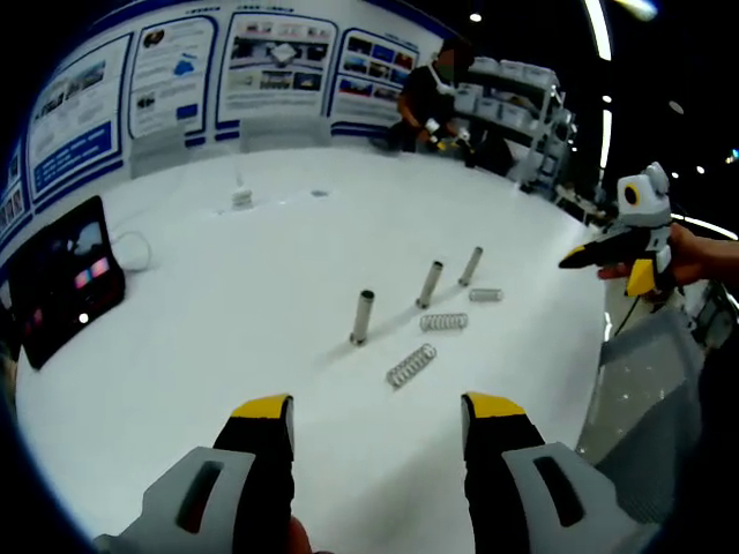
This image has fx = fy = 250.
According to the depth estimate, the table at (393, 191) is 587 millimeters from the camera.
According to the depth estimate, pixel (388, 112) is 2166 millimeters from the camera.
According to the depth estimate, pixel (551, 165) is 2896 millimeters from the camera.
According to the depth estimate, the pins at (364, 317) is 197 millimeters from the camera.
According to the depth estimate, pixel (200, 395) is 144 millimeters from the camera.
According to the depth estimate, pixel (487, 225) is 537 millimeters from the camera.
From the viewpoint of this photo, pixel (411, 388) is 191 millimeters away.
